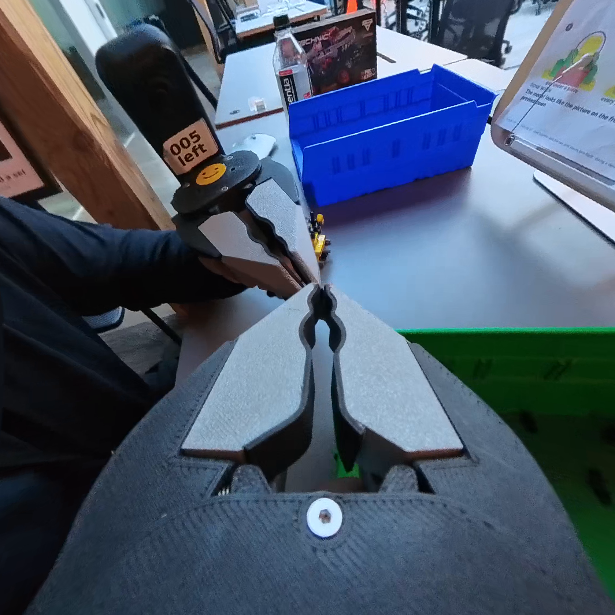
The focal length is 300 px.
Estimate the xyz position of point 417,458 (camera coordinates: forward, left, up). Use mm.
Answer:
(61, -24, -33)

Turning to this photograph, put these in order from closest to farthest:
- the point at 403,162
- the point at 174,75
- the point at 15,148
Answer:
1. the point at 174,75
2. the point at 403,162
3. the point at 15,148

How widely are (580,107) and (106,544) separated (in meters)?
0.49

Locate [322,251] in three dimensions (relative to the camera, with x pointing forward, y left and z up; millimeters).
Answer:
(411, -24, 77)

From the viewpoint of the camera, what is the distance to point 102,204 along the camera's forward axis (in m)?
1.06

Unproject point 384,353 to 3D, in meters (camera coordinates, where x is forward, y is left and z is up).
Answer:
(0.090, -0.025, -0.014)

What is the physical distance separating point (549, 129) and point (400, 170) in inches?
7.53

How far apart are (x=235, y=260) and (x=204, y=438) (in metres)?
0.13

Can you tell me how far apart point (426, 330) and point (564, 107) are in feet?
1.14

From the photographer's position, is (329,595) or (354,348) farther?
(354,348)

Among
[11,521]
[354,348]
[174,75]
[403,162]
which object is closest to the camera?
[354,348]

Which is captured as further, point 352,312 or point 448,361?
point 448,361

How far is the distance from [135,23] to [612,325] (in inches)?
246.87

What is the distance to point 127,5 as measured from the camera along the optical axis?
4.71m

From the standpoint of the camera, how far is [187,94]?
0.653 ft

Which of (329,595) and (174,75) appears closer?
(329,595)

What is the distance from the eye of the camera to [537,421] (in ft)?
0.74

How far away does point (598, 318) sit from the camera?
270 millimetres

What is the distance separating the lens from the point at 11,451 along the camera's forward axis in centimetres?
26.4

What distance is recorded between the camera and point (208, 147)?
23.5cm

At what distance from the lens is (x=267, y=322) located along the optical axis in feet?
0.35

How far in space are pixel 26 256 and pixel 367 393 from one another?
0.42 meters

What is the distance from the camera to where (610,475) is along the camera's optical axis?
0.20 m
